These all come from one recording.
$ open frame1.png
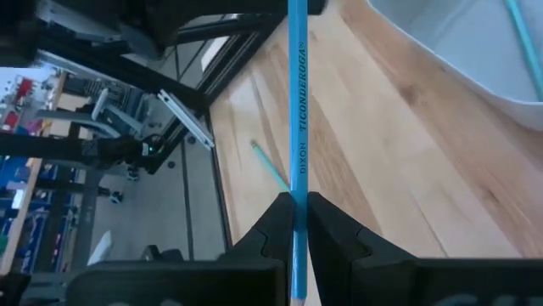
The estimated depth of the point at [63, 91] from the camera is 255 centimetres.
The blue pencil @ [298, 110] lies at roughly 10 centimetres from the camera.
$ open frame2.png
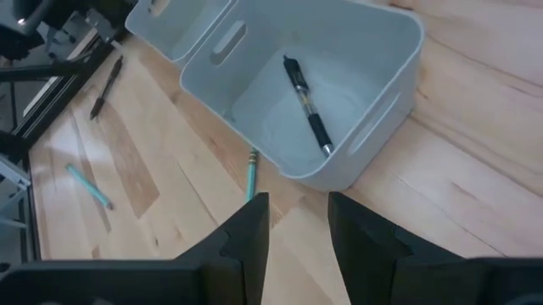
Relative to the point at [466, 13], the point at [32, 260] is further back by 18 centimetres.
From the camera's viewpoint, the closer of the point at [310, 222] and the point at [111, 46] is the point at [310, 222].
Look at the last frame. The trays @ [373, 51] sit 24 centimetres from the camera.
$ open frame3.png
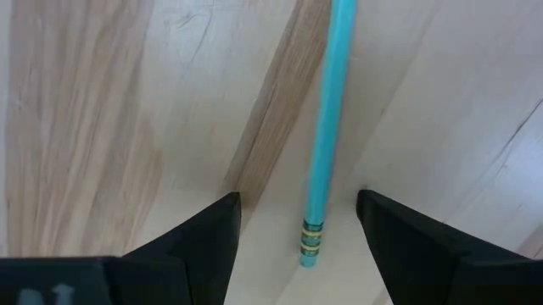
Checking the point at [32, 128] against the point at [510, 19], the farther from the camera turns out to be the point at [32, 128].
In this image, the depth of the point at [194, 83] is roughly 9 centimetres.
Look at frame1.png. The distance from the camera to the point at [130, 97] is 220 centimetres.
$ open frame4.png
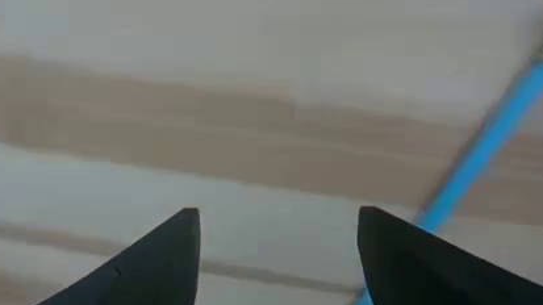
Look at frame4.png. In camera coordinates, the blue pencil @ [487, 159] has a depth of 18 centimetres.
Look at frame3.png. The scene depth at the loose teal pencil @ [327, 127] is 9 centimetres.
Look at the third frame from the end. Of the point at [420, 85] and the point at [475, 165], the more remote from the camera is the point at [420, 85].
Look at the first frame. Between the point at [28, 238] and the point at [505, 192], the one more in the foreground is the point at [505, 192].
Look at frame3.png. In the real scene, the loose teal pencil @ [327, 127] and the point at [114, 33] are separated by 8 centimetres, point to point.
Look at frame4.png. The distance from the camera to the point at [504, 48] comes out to 17 centimetres.
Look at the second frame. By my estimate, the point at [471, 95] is 22 centimetres from the camera.
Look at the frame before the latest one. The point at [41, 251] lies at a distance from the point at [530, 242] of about 20 centimetres.
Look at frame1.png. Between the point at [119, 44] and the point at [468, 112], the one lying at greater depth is the point at [119, 44].
